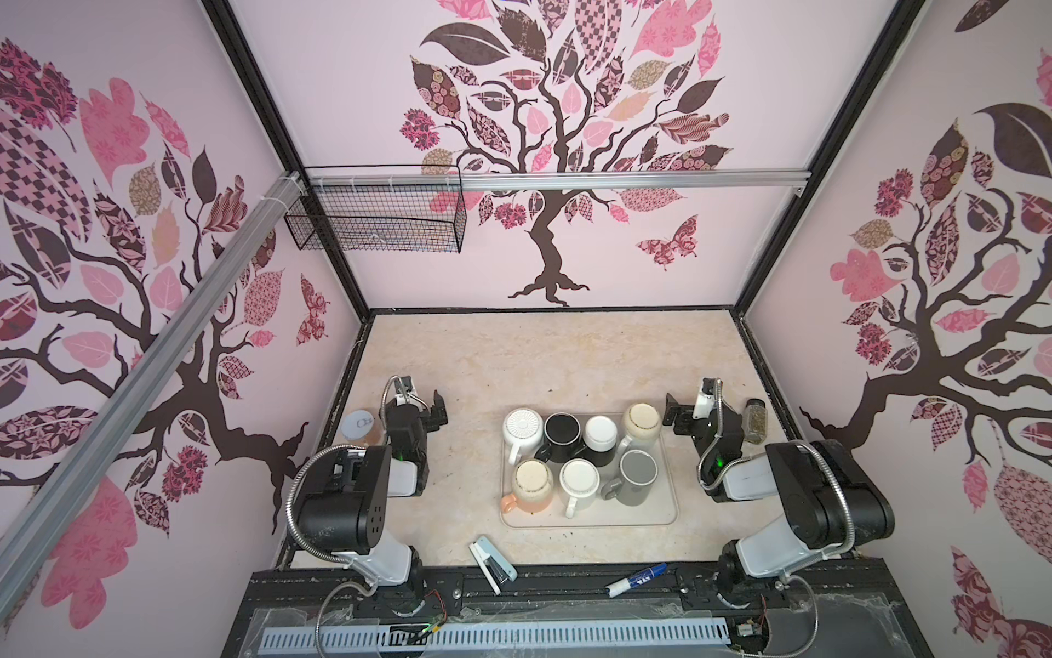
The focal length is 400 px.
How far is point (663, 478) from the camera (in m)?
0.892
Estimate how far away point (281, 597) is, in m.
0.760
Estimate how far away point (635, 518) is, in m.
0.836
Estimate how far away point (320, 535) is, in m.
0.451
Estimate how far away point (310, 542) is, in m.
0.453
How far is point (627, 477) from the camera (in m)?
0.781
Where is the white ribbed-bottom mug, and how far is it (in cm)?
(523, 429), 87.9 cm
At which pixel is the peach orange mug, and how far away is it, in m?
(533, 479), 0.801 m
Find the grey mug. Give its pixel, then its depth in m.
(639, 470), 0.792 m
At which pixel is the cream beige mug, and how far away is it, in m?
(641, 421), 0.889 m
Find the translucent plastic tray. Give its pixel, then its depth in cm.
(659, 508), 85.5 cm
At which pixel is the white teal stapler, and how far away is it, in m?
(498, 570), 0.762 m
